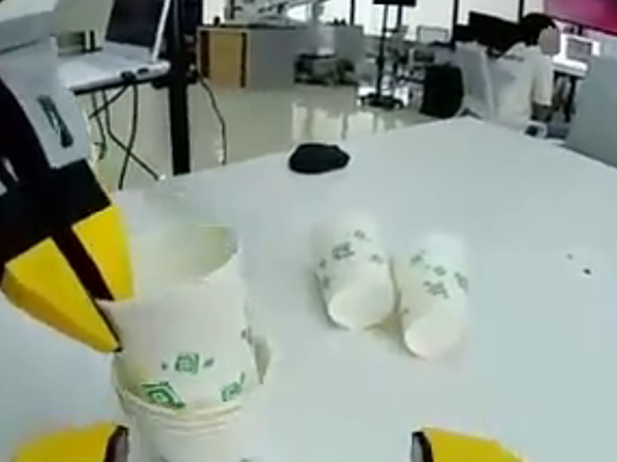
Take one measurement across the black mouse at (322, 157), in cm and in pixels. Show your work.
Actual span ≈ 9.2 cm
Edge pixels: (290, 157), (348, 157)
Span in pixels = 348 - 290 = 58 px
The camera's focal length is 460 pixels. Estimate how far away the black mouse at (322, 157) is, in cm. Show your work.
Depth = focal length × actual span / span in pixels = 460 × 9.2 / 58 = 73.0 cm
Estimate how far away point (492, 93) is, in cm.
204.9
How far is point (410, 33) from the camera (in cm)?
499.8
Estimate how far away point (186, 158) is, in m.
0.851
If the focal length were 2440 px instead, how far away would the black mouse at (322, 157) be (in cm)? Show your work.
Depth = focal length × actual span / span in pixels = 2440 × 9.2 / 58 = 387.0 cm
